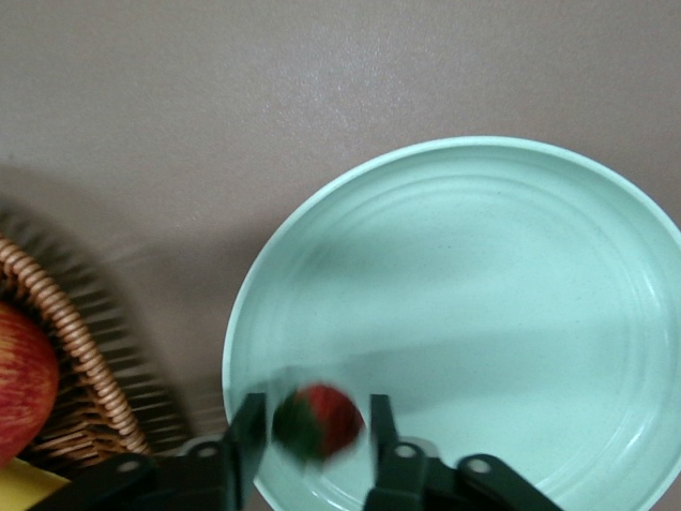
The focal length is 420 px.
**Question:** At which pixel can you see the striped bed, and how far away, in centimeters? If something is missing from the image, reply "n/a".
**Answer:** n/a

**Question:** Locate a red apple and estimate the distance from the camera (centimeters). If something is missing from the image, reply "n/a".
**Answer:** (x=19, y=380), 15 cm

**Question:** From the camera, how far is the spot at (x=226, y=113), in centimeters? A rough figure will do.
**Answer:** 17

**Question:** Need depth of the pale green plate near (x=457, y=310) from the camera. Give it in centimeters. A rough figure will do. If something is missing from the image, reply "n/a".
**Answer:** 18

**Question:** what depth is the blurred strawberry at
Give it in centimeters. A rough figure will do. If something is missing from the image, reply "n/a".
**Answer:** 15

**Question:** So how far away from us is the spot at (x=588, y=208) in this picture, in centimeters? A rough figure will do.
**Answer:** 16

